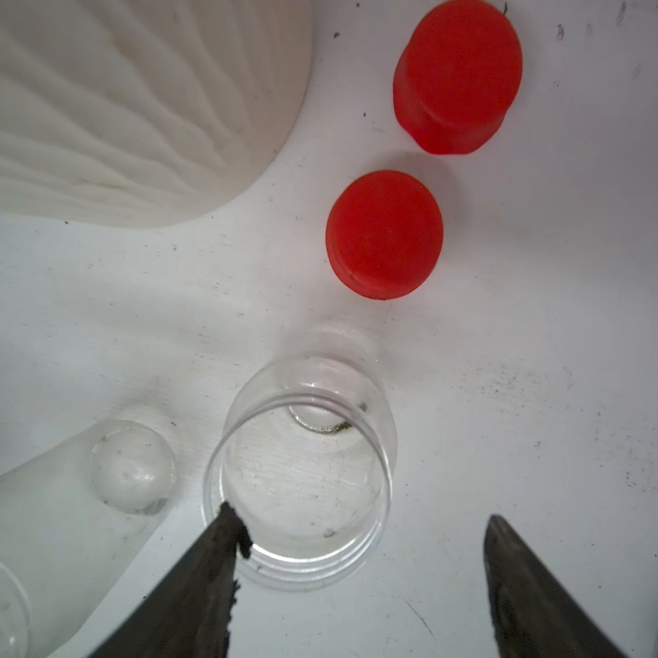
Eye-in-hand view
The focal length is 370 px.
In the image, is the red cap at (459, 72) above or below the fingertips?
above
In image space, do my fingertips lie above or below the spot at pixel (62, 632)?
above
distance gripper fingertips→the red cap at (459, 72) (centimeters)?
21.4 cm
